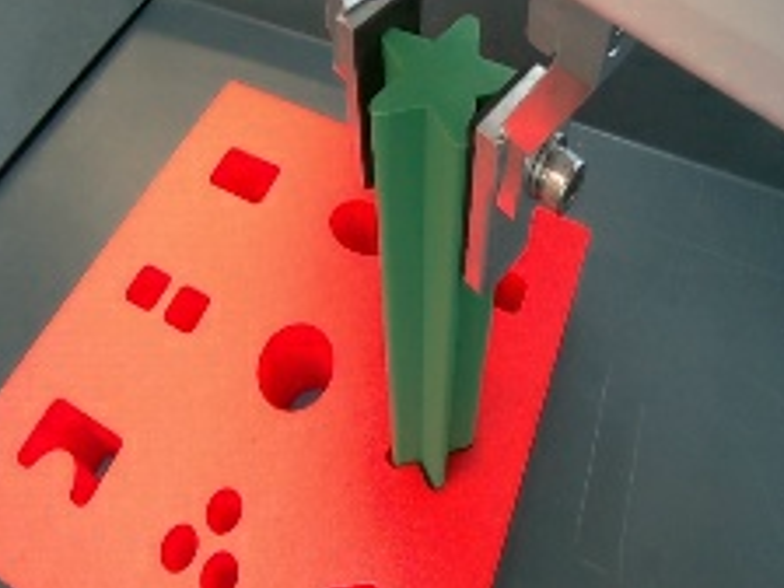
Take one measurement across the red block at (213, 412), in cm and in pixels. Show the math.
Physical span ≈ 22.5 cm
Edges: (41, 339), (502, 535)
Apparent span = √((502 - 41)² + (535 - 339)²) = 501 px
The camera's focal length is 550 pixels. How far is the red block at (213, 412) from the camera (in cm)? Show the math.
Distance from the camera = focal length · physical span / apparent span = 550 · 22.5 / 501 = 24.7 cm
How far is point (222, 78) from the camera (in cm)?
41.4
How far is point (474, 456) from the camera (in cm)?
23.2
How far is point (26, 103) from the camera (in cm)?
38.9
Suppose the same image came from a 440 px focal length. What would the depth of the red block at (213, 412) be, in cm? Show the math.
Distance from the camera = focal length · physical span / apparent span = 440 · 22.5 / 501 = 19.8 cm
